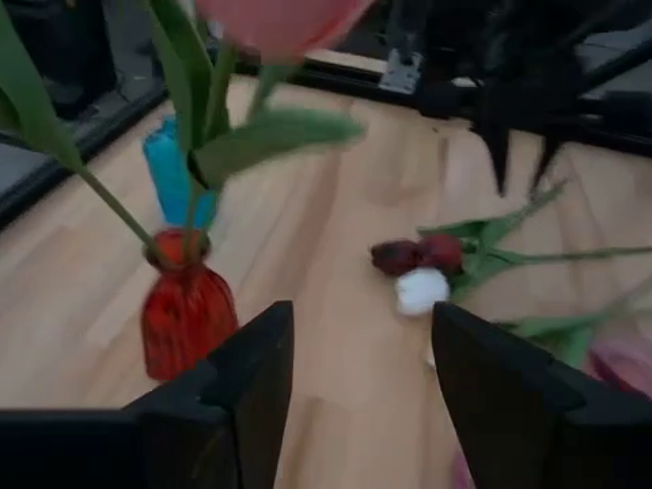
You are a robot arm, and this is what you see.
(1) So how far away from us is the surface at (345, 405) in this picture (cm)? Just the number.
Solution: 30.7
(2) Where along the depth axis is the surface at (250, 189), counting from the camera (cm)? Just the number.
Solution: 48.5
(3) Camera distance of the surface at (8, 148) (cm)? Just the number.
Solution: 190.3
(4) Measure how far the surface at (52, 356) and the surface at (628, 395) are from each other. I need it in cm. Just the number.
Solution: 34.9
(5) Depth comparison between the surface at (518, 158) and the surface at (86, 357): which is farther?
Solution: surface at (518, 158)
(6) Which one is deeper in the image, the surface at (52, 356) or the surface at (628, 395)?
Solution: surface at (52, 356)
